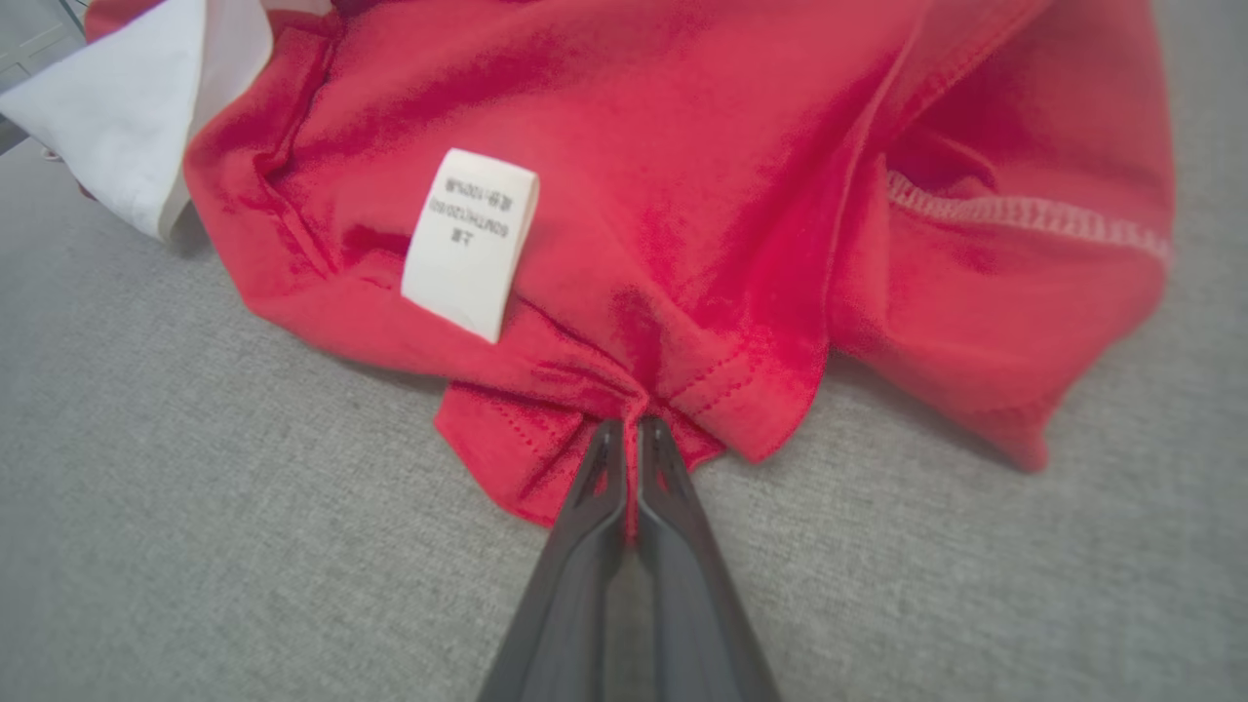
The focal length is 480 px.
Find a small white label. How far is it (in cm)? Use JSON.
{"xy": [474, 220], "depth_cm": 8.7}
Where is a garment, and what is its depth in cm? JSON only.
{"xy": [860, 178], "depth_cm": 8.8}
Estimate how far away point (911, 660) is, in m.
0.070
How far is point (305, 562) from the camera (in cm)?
9.9
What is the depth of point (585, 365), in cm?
8.9
